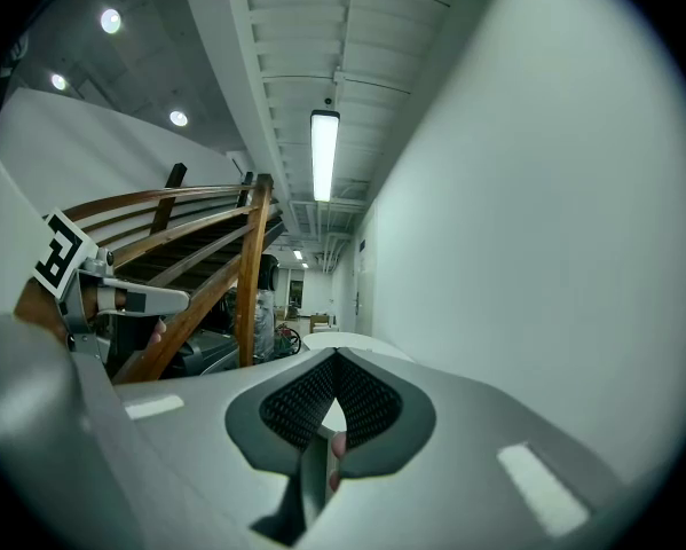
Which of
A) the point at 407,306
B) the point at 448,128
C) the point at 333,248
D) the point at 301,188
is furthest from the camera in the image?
the point at 333,248

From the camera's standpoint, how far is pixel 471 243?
0.54m

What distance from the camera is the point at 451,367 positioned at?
580 millimetres

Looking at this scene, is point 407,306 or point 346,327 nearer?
point 407,306

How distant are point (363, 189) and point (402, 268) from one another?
1545 mm

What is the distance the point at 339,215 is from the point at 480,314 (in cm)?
255.5

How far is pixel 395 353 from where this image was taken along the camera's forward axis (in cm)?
97.3

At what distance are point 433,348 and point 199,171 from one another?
386.2 cm

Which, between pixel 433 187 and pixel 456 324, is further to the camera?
pixel 433 187

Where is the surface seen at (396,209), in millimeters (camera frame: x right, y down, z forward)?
(401, -485, 1206)

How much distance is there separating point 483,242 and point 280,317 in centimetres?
469.0

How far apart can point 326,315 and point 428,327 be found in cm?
415.3

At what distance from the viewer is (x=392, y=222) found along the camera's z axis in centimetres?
129.6

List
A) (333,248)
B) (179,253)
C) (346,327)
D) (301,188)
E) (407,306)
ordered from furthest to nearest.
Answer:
(333,248) > (346,327) > (301,188) > (179,253) > (407,306)

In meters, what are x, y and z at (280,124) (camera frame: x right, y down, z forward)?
(-0.552, -1.329, 1.176)

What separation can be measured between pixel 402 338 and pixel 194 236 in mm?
2664

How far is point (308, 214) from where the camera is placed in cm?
253.3

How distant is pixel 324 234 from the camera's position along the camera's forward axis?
11.125 feet

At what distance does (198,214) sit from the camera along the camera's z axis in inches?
84.94

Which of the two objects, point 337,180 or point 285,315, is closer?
point 337,180

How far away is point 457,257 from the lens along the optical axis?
24.11 inches

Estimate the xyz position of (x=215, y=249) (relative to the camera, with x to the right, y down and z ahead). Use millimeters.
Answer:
(-796, -156, 932)

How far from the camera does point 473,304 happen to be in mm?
521
